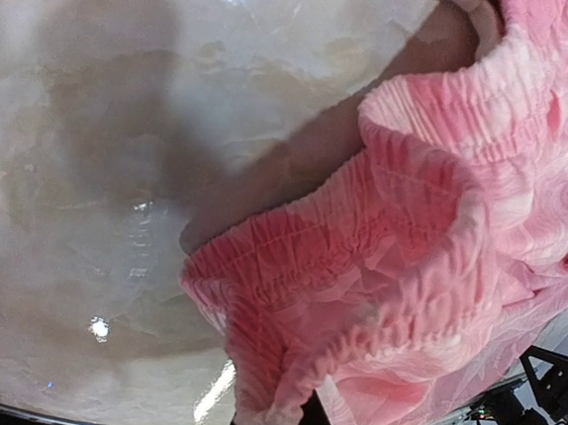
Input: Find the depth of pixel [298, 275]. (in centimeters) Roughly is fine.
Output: 11 cm.
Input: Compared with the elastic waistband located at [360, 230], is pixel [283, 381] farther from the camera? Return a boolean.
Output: False
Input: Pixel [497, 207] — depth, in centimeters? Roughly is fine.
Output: 12 cm.
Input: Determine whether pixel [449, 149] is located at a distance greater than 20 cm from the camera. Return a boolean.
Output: False
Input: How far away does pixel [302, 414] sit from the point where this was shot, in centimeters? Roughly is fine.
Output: 7 cm.
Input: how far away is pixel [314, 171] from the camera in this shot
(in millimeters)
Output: 114 mm.
